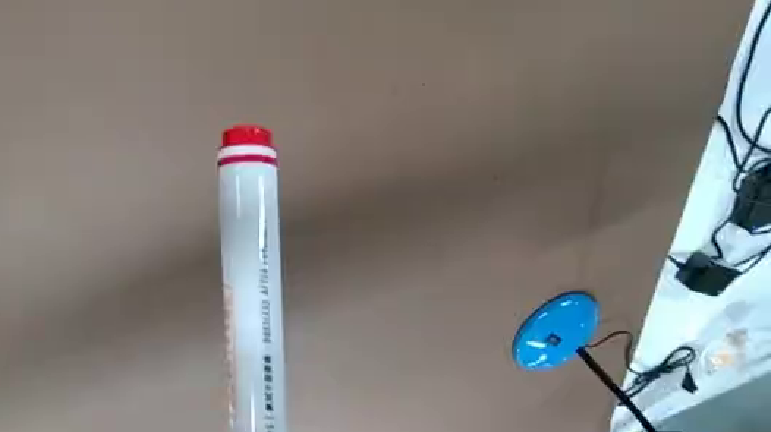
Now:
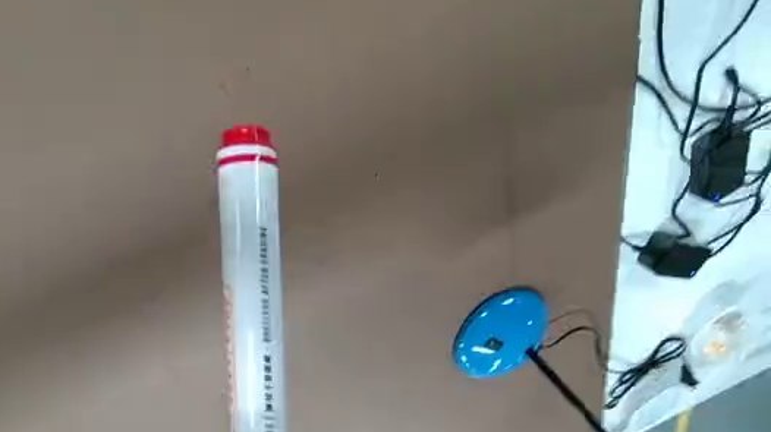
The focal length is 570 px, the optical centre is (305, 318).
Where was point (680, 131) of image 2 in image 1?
[738, 166]
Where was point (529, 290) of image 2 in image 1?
[586, 295]
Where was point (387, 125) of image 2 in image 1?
[513, 138]
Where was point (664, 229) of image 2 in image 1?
[703, 250]
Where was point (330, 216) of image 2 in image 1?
[447, 214]
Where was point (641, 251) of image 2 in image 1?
[681, 267]
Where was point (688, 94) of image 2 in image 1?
[751, 134]
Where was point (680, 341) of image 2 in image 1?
[690, 351]
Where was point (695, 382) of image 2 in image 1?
[694, 388]
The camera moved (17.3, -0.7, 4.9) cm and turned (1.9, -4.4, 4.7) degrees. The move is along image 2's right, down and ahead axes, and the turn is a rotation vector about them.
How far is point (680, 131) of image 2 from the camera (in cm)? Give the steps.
Match in image 1: (738, 166)
Lens distortion: small
Corrected for the turn = (738, 166) rotated by (-1.9, 4.4, -4.7) degrees = (792, 139)
Disparity in x = 792 - 680 = 112 px
Pixels from centre = 792 - 305 = 487 px
Depth = (focal length × move right - pixels from centre × move ahead) / disparity = (570 × 17.3 - 487 × 4.9) / 112 = (9861 - 2386.3) / 112 = 7474.7 / 112 = 66.7 cm
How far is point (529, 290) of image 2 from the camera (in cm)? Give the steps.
Match in image 1: (586, 295)
Lens distortion: small
Corrected for the turn = (586, 295) rotated by (-1.9, 4.4, -4.7) degrees = (640, 288)
Disparity in x = 640 - 529 = 111 px
Pixels from centre = 640 - 305 = 335 px
Depth = (focal length × move right - pixels from centre × move ahead) / disparity = (570 × 17.3 - 335 × 4.9) / 111 = (9861 - 1641.5) / 111 = 8219.5 / 111 = 74.0 cm
